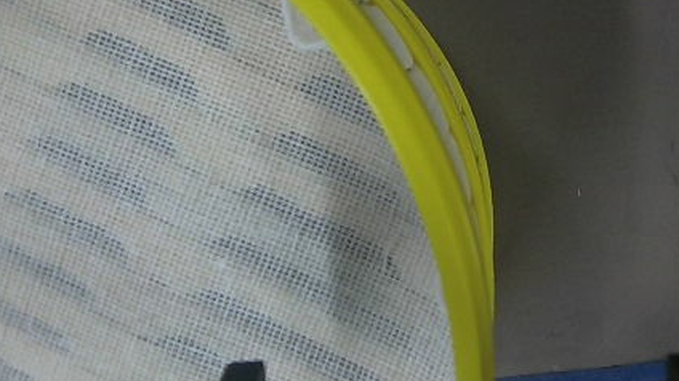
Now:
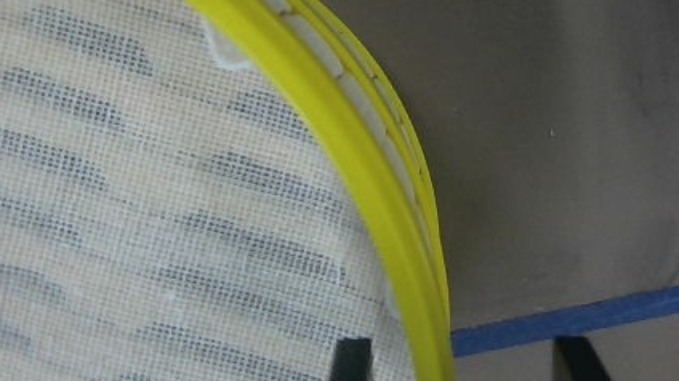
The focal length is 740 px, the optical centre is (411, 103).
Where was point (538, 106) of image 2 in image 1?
[567, 166]
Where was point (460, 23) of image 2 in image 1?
[493, 78]
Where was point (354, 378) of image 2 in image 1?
on the gripper
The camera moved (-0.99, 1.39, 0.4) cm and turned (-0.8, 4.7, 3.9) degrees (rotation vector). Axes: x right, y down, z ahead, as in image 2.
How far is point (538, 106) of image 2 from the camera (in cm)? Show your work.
In image 1: (567, 166)
Lens distortion: small
Corrected for the turn = (567, 166) rotated by (0.8, -4.7, -3.9) degrees = (508, 146)
Parallax in y = 146 - 106 = 40 px
Pixels from centre = 146 - 103 = 43 px
Depth = (focal length * move down - pixels from centre * move ahead) / parallax = (740 * 1.39 - 43 * 0.4) / 40 = (1028.6 - 17.2) / 40 = 1011.4 / 40 = 25.3 cm
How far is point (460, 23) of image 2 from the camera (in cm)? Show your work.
In image 1: (493, 78)
Lens distortion: small
Corrected for the turn = (493, 78) rotated by (0.8, -4.7, -3.9) degrees = (430, 64)
Parallax in y = 64 - 23 = 41 px
Pixels from centre = 64 - 103 = -39 px
Depth = (focal length * move down - pixels from centre * move ahead) / parallax = (740 * 1.39 - (-39) * 0.4) / 41 = (1028.6 - (-15.6)) / 41 = 1044.2 / 41 = 25.5 cm
